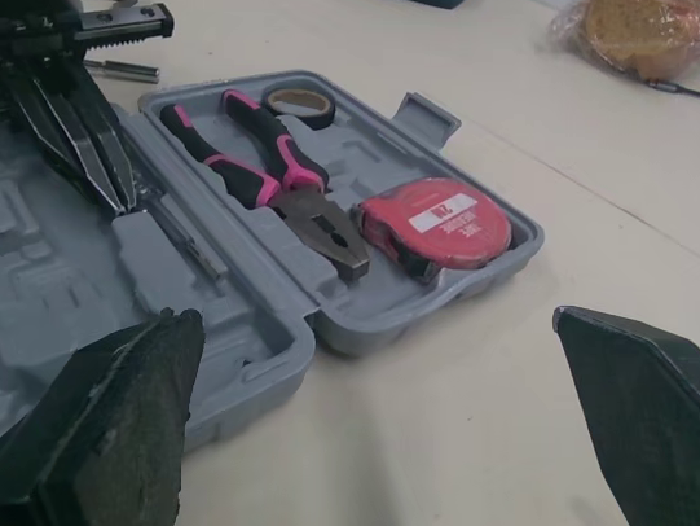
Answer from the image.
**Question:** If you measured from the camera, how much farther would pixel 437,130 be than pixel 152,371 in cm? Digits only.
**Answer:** 20.9

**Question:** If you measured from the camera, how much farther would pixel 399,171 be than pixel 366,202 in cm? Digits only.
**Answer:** 4.1

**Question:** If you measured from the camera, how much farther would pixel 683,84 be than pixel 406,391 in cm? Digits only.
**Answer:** 35.6

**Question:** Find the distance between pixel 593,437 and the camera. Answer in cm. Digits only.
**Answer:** 8.8

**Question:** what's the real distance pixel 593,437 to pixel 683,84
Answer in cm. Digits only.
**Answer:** 58.3

